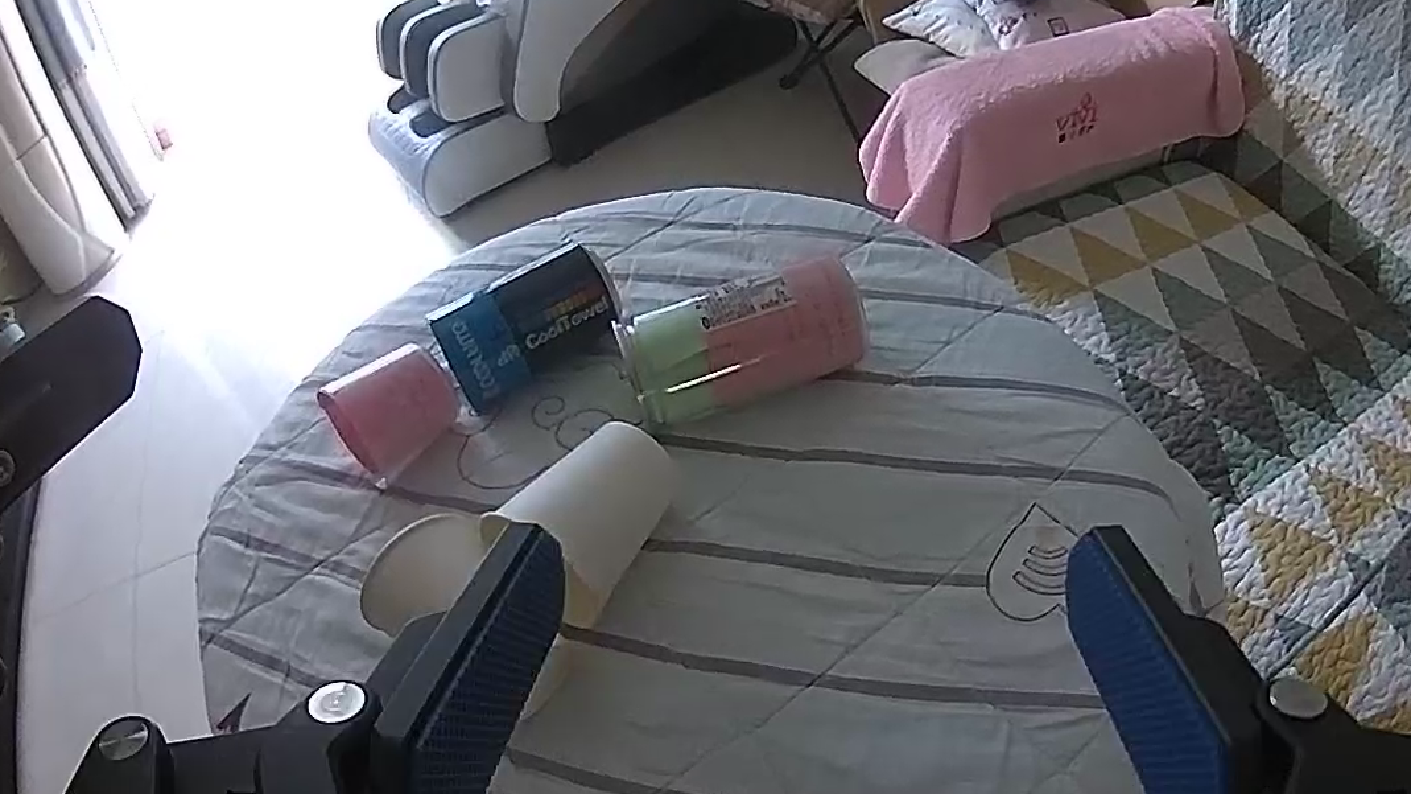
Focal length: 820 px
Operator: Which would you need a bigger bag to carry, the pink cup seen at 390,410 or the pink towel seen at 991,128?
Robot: The pink towel
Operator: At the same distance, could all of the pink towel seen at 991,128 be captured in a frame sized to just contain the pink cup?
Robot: No
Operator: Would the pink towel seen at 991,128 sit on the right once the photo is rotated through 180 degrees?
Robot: No
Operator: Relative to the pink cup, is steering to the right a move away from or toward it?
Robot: Away from
